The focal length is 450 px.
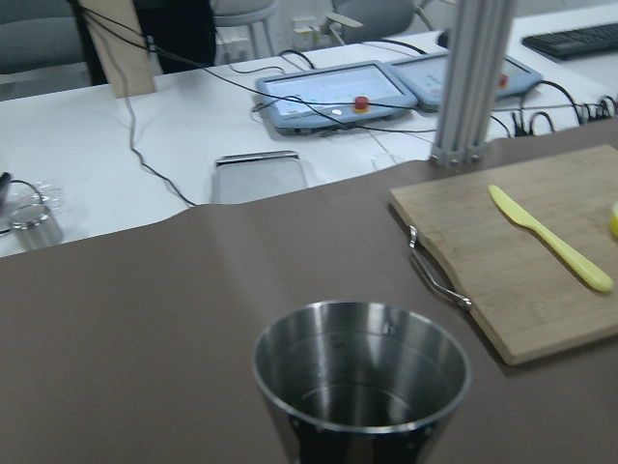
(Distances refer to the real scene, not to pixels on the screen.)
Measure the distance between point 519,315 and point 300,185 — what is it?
0.39 meters

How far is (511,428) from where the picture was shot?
1.136ft

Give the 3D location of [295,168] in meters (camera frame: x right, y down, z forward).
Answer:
(-0.022, -0.107, 0.732)

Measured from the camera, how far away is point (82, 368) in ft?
1.28

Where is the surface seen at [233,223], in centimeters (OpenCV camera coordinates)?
(-8.9, -1.3, 52.3)

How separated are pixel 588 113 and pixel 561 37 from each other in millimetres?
493

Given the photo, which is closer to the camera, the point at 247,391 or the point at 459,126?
the point at 247,391

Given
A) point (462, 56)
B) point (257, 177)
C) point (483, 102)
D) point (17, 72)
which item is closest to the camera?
point (462, 56)

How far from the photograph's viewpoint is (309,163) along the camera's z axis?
80.4 centimetres

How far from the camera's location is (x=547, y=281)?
0.43 m

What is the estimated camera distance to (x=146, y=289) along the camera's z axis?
1.494ft

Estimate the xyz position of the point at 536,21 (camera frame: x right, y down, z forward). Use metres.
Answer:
(0.659, -0.618, 1.298)

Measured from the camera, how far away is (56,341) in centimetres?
41.1

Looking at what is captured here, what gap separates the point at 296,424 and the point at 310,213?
1.231 feet

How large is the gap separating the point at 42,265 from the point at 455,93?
19.85 inches

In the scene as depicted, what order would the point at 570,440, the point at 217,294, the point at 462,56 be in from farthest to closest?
1. the point at 462,56
2. the point at 217,294
3. the point at 570,440

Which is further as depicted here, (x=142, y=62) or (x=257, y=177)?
(x=142, y=62)

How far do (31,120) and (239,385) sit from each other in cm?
85.6

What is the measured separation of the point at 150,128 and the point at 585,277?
0.80 meters

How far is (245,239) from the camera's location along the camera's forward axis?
1.660 ft

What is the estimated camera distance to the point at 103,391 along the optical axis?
1.226 ft

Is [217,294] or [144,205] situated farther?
[144,205]

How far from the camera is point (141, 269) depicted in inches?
18.72
